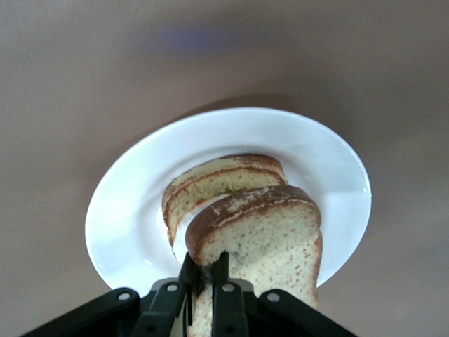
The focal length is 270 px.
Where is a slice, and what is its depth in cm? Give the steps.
Position in the image: (228, 175)
Edge pixels: (163, 217), (272, 157)
Apparent size = √((272 − 163)² + (217 − 157)²) = 124 px
Real size ≈ 9.0 cm
Depth = focal length × real size ÷ apparent size = 270 × 9.0 ÷ 124 = 19.6 cm
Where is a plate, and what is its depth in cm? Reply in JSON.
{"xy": [131, 255], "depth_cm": 22.3}
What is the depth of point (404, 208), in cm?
27.3
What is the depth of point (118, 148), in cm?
19.6
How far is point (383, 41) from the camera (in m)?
0.183
